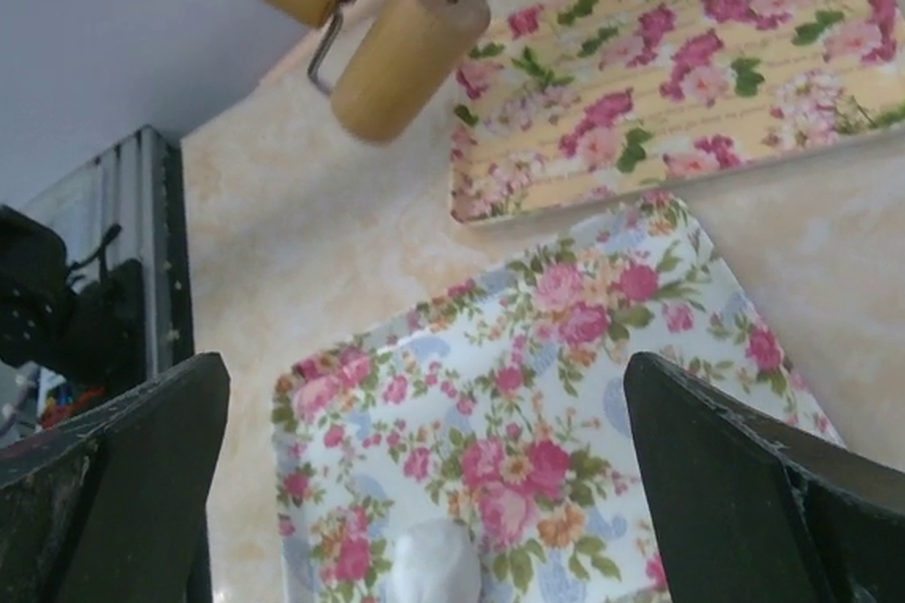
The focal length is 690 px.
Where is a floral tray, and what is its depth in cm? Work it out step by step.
Pixel: (708, 68)
Edges: (456, 127), (897, 8)
Size in the image = sqrt((897 - 456)^2 + (127 - 8)^2) = 457 px
True size: about 29.9 cm
Depth = focal length * true size / size in the image = 690 * 29.9 / 457 = 45.1 cm
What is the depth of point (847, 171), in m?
0.388
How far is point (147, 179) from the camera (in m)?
0.709
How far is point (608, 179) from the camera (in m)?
0.453
